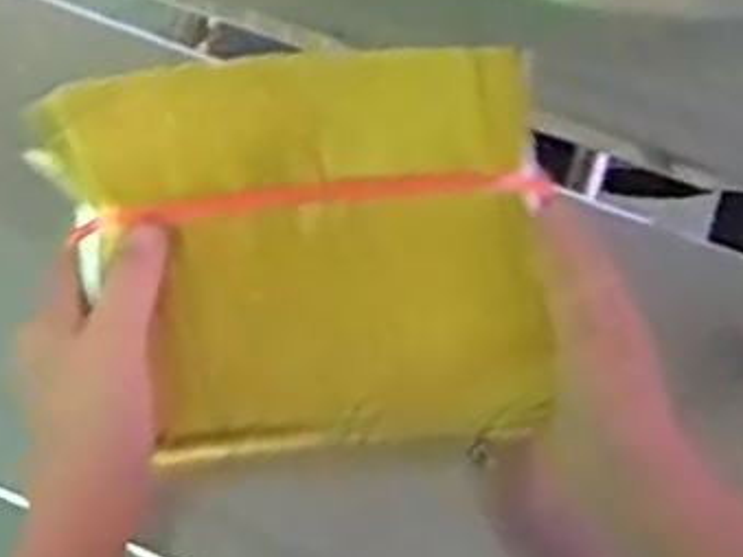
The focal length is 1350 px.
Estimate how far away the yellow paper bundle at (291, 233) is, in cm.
58.0
